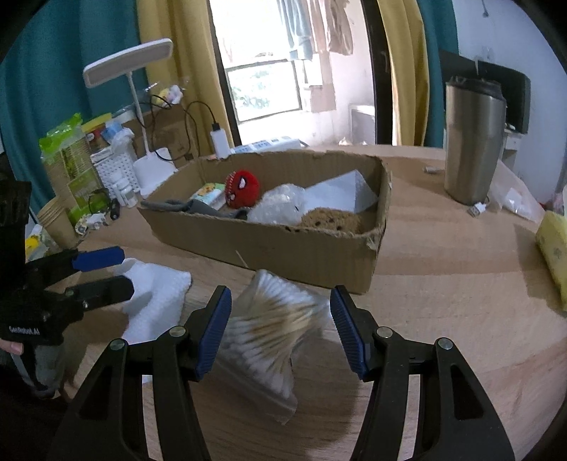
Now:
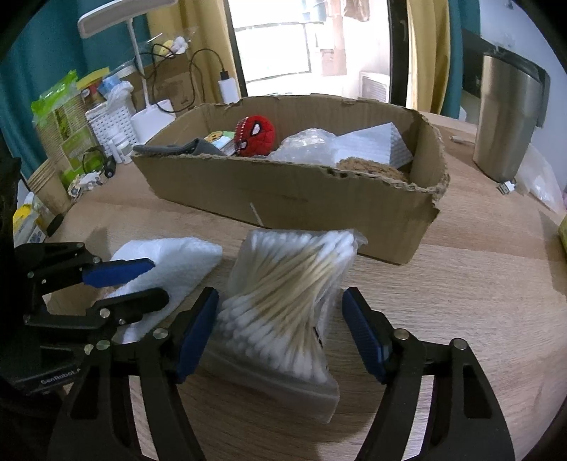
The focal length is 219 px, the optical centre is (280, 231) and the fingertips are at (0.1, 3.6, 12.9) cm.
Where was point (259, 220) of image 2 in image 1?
[244, 262]
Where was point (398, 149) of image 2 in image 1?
[363, 193]
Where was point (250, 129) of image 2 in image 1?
[237, 183]
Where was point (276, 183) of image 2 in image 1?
[252, 236]
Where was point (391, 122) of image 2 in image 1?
[356, 169]
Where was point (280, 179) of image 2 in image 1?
[255, 234]
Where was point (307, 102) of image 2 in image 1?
[285, 157]
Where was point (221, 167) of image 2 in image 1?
[211, 225]
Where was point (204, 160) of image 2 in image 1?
[198, 218]
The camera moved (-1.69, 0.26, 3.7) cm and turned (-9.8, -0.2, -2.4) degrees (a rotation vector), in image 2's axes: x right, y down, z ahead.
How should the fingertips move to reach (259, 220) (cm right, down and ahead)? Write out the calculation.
Match in image 1: (244, 262)
Lens distortion: small
Corrected for the turn = (244, 262) rotated by (9.8, 0.2, 2.4) degrees = (245, 223)
Disparity in x = 245 − 259 = -14 px
Pixels from centre = 245 − 280 = -35 px
Depth = (focal length × move right − pixels from centre × move ahead) / disparity = (219 × (-1.69) − (-35) × 3.7) / (-14) = (-370.11 − (-129.5)) / (-14) = -240.61 / (-14) = 17.2 cm
Right of the camera = (x − centre x) × depth / focal length = (259 − 280) × 17.2 / 219 = -1.6 cm
Down from the camera = (y − centre y) × depth / focal length = (220 − 231) × 17.2 / 219 = -0.9 cm
Offset = (right, down, depth) − fingertips = (-1.6, -0.9, 17.2) − (0.1, 3.6, 12.9) = (-1.7, -4.5, 4.3) cm
Between the fingers? no
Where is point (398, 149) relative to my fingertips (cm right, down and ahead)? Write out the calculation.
Match in image 1: (363, 193)
Lens distortion: too large to triangulate
Depth by eye ≈ 16.9 cm
Right of the camera ≈ 10.8 cm
Down from the camera ≈ -7.6 cm
Offset = (right, down, depth) − fingertips = (10.8, -7.6, 16.9) − (0.1, 3.6, 12.9) = (10.7, -11.2, 4.0) cm
Between the fingers? no
